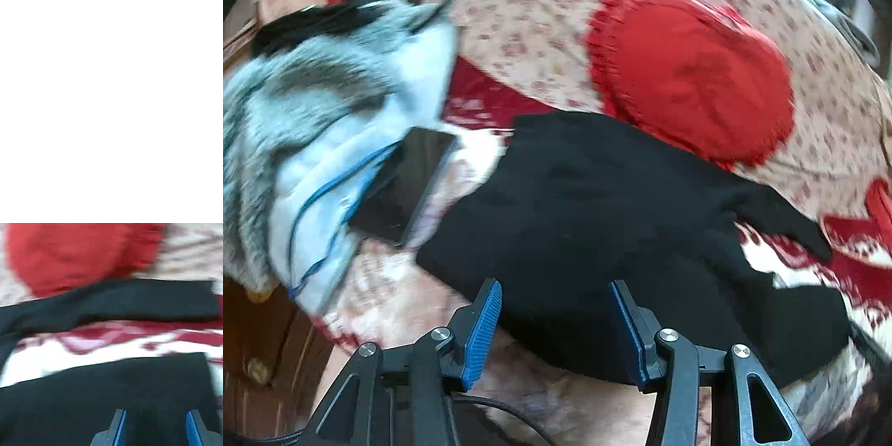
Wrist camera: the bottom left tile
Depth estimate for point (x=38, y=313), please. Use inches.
About 11.8 in
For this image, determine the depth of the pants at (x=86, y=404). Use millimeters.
About 157 mm
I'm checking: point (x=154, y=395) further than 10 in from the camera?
Nope
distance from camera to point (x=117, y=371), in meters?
About 0.168 m
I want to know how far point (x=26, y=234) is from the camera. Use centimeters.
About 40.8 cm
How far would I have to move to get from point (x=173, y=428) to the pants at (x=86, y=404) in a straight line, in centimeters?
About 7.1 cm
